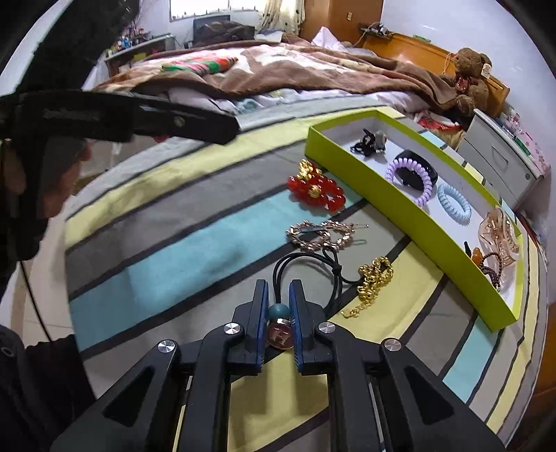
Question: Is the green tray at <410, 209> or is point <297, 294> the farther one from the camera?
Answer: The green tray at <410, 209>

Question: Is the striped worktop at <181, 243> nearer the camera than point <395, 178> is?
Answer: Yes

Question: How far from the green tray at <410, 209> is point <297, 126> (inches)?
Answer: 7.1 in

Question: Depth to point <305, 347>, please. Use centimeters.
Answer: 7.1 cm

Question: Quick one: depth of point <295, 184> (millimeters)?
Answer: 175 mm

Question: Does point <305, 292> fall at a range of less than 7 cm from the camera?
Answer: No

